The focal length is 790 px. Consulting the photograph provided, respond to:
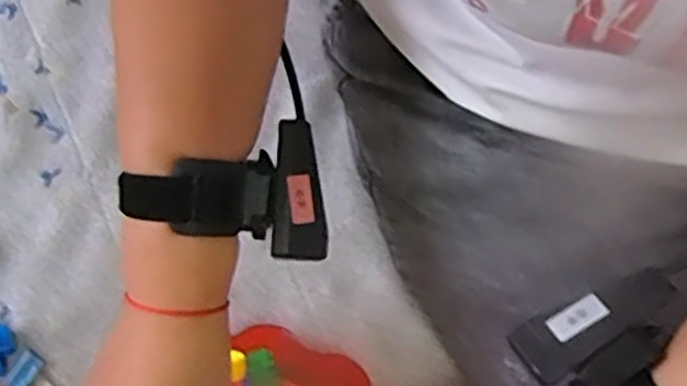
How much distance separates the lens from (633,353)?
338 millimetres

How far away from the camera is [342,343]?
0.514m

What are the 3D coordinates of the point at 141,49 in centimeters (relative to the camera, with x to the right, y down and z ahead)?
(-8.9, -6.3, 34.4)

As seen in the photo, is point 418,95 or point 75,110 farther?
point 75,110

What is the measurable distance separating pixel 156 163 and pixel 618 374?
0.219 m

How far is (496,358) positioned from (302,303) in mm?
137

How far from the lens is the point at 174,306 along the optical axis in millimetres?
362

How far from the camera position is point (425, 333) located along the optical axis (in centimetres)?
51.7

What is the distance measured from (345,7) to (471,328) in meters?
0.198

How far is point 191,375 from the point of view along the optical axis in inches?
14.39

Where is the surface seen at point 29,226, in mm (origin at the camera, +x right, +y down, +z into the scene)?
(-224, 24, 541)

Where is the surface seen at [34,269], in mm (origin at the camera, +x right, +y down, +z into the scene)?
(-217, 53, 532)

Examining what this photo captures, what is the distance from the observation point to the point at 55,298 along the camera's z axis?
0.524 metres

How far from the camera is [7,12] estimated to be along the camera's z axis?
22.42 inches

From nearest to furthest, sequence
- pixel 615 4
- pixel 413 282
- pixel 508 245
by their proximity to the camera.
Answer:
pixel 615 4, pixel 508 245, pixel 413 282

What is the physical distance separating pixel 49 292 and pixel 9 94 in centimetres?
14.8

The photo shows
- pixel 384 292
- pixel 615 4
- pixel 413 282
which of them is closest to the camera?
pixel 615 4

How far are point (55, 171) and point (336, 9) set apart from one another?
240mm

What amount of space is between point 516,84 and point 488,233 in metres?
0.085

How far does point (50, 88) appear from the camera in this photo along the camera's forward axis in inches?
22.11

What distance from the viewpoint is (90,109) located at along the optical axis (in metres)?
0.566

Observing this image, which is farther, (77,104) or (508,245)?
(77,104)
